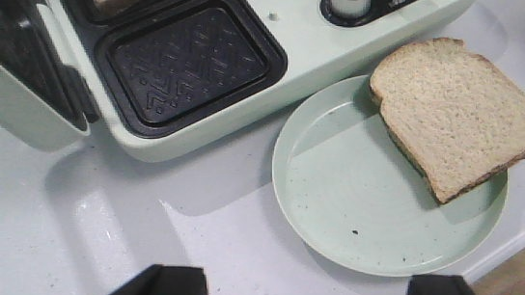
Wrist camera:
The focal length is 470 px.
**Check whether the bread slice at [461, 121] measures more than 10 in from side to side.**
Nope

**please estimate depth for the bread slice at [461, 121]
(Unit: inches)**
15.1 in

